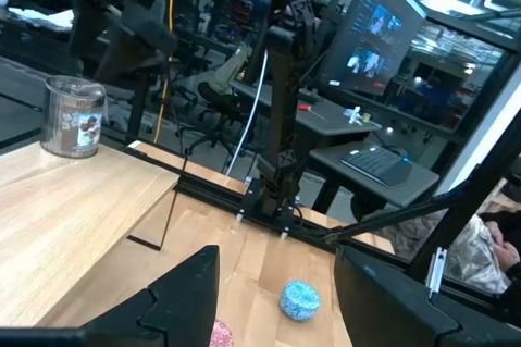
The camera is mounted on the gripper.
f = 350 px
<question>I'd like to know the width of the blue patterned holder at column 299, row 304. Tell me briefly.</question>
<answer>roughly 0.063 m</answer>
